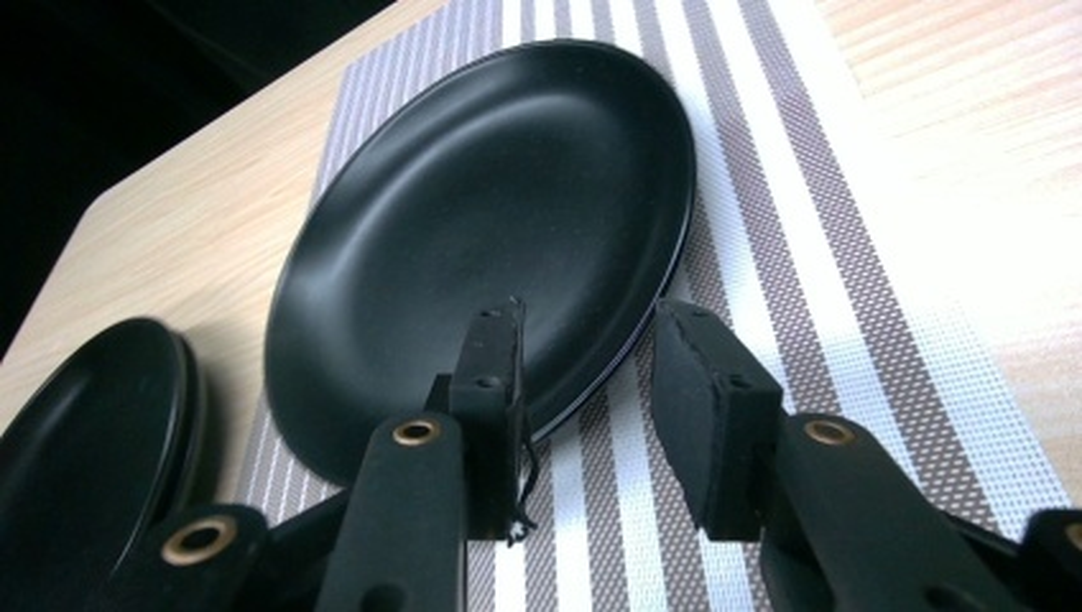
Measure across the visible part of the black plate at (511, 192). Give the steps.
True size ≈ 20.2 cm
Edge pixels: (301, 459), (656, 75)
Size in pixels = √((656 - 301)² + (459 - 75)²) = 523 px
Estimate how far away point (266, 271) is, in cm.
35.1
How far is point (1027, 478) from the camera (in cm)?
12.5
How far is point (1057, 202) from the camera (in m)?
0.15
